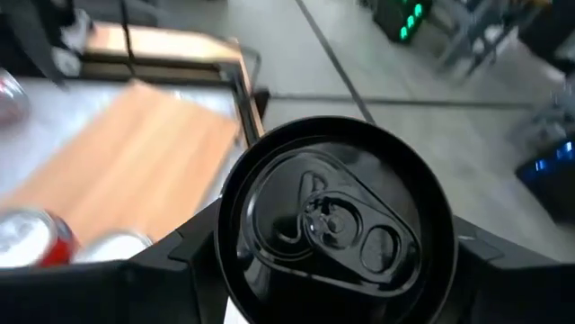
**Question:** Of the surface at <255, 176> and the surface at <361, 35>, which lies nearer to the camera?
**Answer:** The surface at <255, 176> is nearer.

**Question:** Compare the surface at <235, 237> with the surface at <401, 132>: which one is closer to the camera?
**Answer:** The surface at <235, 237> is in front.

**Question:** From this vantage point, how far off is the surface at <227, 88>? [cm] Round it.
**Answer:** 60 cm.

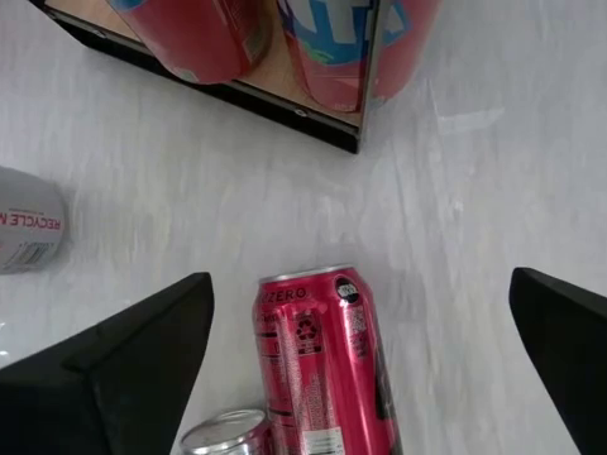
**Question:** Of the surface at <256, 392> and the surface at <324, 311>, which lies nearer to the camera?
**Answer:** The surface at <324, 311> is nearer.

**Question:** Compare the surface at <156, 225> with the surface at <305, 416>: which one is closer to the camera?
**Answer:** The surface at <305, 416> is in front.

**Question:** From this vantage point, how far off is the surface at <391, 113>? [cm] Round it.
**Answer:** 26 cm.

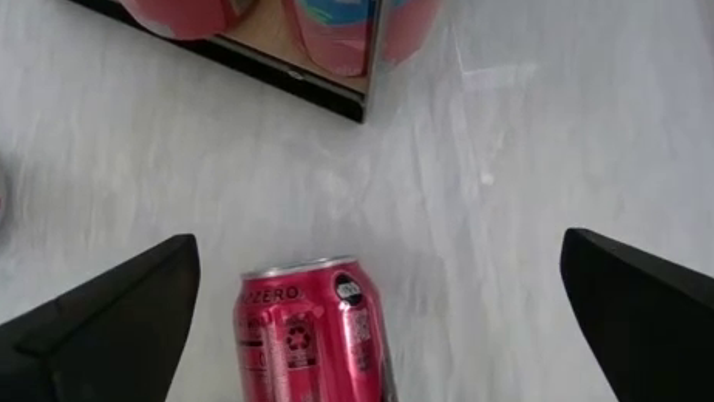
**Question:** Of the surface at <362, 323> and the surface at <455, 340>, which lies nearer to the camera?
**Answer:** The surface at <362, 323> is nearer.

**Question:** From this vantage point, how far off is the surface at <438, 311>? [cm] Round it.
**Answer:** 25 cm.

